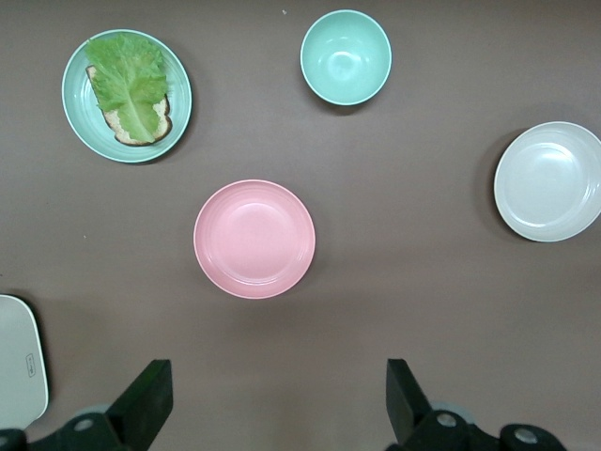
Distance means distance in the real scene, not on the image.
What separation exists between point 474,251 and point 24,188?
0.769 metres

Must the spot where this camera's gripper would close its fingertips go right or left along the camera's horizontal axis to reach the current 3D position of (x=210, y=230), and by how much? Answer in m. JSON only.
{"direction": "left", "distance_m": 0.145}

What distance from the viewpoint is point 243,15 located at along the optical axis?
571 millimetres

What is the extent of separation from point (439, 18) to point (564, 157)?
30.9 centimetres

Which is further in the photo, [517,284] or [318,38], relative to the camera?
[517,284]

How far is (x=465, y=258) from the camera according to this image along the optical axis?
629 millimetres

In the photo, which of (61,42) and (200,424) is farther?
(200,424)

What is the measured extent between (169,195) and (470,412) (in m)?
0.666

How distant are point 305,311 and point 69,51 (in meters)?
0.572

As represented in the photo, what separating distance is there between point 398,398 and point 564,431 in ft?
2.558

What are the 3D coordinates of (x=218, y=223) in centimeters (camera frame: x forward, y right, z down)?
(61.2, -14.3, -1.1)

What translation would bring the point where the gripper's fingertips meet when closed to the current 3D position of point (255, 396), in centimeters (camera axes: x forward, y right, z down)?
(49.4, -7.6, 24.2)

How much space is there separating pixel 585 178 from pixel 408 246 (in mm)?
315

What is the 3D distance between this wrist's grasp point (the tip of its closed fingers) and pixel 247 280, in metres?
0.467

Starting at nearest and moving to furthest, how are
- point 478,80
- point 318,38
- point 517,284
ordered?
point 318,38 < point 478,80 < point 517,284

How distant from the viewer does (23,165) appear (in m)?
0.597

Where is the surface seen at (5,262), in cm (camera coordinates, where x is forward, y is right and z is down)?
(61.8, -51.1, 5.7)

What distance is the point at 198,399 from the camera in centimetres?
65.8

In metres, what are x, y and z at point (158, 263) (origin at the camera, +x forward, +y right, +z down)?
(0.623, -0.249, 0.058)

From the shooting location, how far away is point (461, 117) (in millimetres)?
597

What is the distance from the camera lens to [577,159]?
0.600 m

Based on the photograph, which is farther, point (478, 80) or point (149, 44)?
point (478, 80)

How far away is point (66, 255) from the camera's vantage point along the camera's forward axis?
24.33 inches

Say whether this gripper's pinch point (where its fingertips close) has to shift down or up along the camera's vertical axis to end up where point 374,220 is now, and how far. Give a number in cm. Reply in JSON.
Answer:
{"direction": "up", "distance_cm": 7.8}

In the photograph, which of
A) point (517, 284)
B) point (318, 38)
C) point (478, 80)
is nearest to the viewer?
point (318, 38)

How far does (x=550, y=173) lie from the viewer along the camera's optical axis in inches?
23.77

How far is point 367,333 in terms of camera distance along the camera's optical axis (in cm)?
64.5
